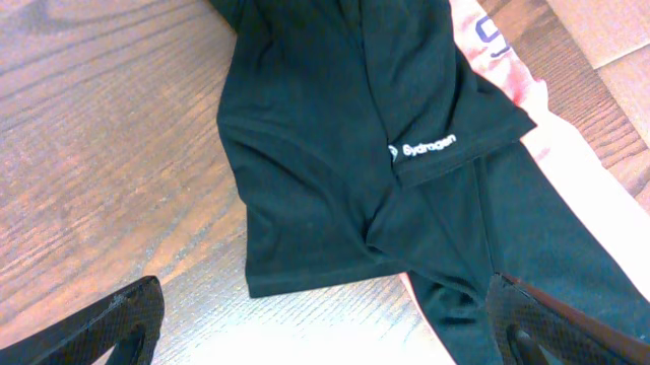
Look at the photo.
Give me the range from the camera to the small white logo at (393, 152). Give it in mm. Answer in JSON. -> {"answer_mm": 303}
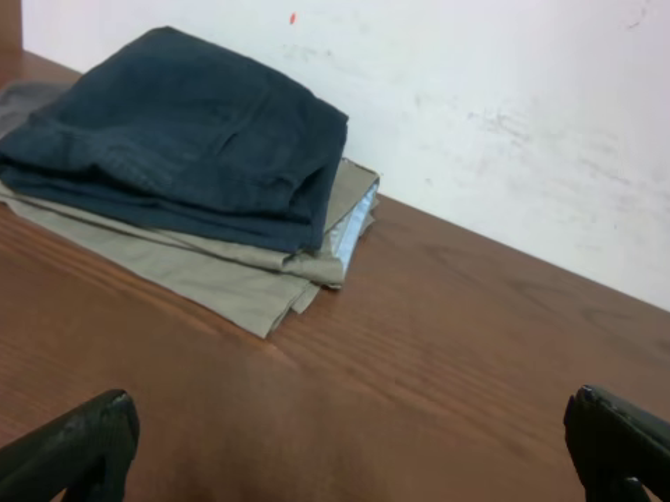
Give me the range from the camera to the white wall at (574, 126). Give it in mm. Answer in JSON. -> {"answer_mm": 519}
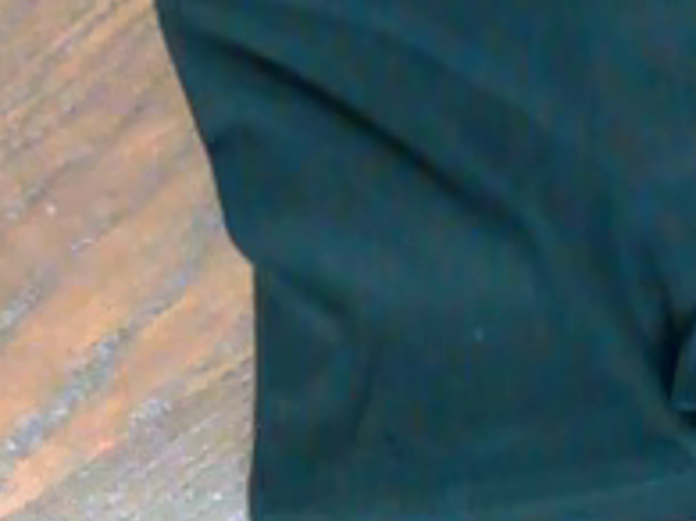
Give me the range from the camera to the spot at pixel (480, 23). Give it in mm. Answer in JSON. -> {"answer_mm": 300}
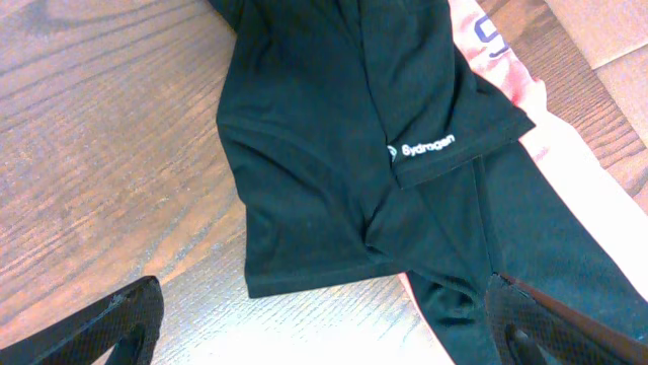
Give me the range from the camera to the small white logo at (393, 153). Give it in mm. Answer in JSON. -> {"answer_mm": 303}
